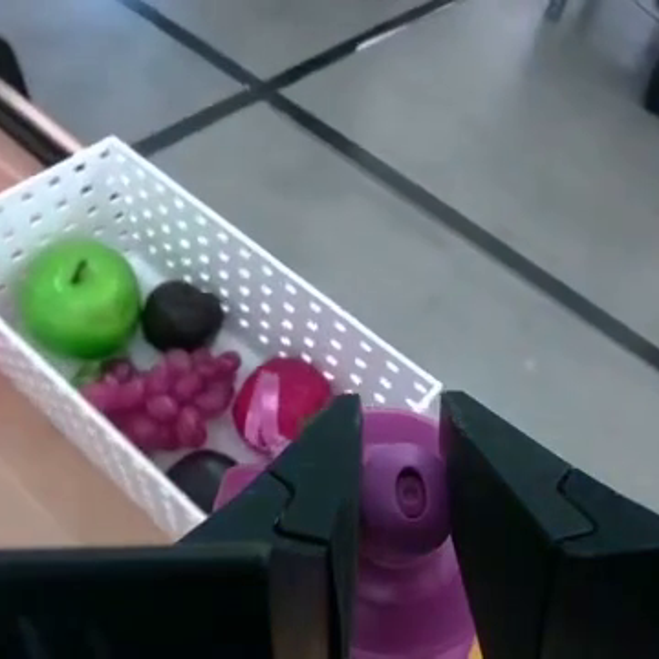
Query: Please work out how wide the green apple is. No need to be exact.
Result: 77 millimeters.
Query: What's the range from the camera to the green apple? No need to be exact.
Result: 394 millimeters.
